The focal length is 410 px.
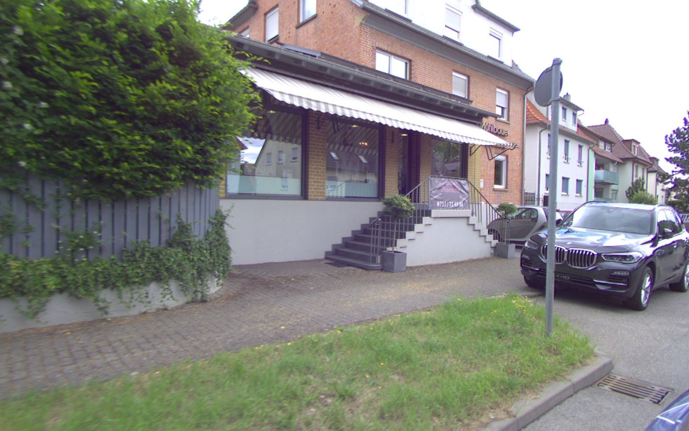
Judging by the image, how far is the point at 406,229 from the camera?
31.5 feet

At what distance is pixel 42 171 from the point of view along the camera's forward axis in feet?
13.7

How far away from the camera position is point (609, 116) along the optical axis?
53.1 metres

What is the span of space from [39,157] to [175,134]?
1.36 m

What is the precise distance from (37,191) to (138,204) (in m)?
0.99

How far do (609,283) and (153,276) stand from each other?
21.8 ft

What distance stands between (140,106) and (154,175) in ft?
2.57

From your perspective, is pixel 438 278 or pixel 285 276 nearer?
pixel 285 276

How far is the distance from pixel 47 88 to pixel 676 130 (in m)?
52.5

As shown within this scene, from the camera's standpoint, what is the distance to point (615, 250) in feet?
21.3

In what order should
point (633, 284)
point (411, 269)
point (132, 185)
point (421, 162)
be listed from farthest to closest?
point (421, 162) → point (411, 269) → point (633, 284) → point (132, 185)

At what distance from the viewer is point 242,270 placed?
7688mm

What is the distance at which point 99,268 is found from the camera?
451 cm

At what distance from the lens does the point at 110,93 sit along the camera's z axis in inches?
176

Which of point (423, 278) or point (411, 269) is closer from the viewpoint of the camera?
point (423, 278)

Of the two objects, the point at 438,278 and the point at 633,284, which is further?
the point at 438,278

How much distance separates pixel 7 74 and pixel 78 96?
60 centimetres

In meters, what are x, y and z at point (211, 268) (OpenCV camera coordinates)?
(-1.88, 0.72, 5.77)

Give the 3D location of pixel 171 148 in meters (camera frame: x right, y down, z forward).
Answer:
(-2.10, -0.78, 4.93)

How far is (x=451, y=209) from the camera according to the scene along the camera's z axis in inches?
415

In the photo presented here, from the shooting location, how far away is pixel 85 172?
4484mm

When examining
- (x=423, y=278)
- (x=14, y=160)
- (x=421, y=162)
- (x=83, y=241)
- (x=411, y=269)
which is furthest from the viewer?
(x=421, y=162)

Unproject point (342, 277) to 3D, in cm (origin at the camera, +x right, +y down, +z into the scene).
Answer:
(-5, 112, 757)
